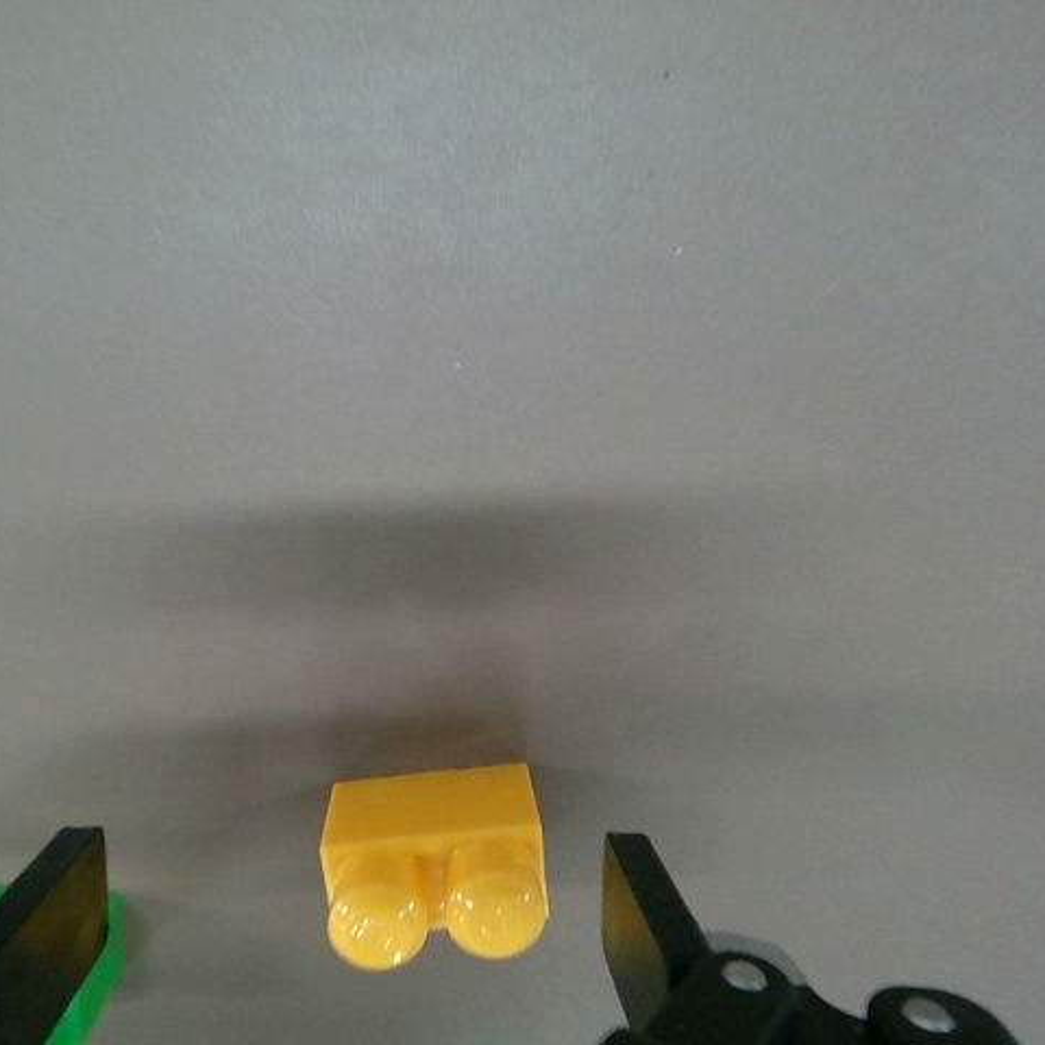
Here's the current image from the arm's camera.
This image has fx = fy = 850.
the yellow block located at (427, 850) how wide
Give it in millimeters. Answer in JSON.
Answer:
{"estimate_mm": 61}
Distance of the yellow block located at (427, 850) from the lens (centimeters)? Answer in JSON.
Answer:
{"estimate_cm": 23.5}
